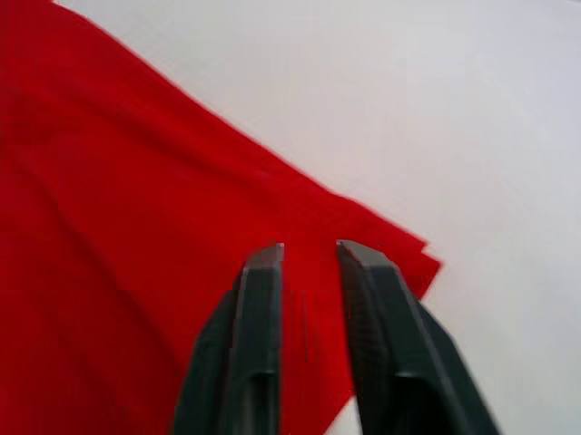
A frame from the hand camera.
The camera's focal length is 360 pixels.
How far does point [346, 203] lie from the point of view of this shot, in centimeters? Estimated at 14.7 cm.
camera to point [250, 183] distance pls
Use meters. The depth is 0.153 m.
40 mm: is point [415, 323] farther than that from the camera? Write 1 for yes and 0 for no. 1
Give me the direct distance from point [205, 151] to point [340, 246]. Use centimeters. My estimate is 9.4 cm.
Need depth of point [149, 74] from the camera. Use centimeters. Roughly 19.4 cm from the viewpoint.
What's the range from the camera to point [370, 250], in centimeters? I'd say 8.6 cm.
